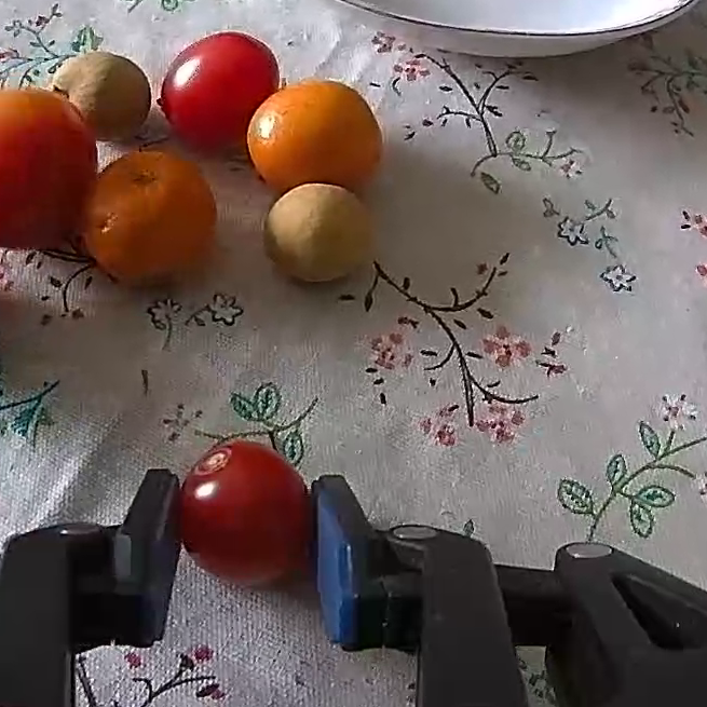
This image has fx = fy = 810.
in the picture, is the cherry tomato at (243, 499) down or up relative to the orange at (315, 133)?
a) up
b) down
b
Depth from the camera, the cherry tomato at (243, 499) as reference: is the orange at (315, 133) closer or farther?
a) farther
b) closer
a
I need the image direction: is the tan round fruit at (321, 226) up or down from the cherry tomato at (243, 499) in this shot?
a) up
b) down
a
